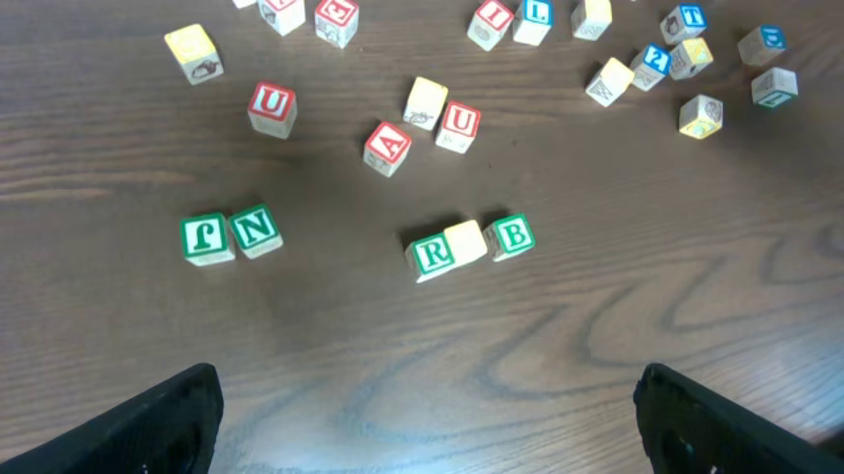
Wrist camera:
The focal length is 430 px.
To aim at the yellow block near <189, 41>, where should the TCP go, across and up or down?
191 millimetres to the left, 64 millimetres up

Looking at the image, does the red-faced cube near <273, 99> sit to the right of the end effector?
No

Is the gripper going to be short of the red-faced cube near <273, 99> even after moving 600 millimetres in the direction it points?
No

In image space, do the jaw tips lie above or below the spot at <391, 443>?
Above

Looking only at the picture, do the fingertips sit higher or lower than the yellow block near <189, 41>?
Lower

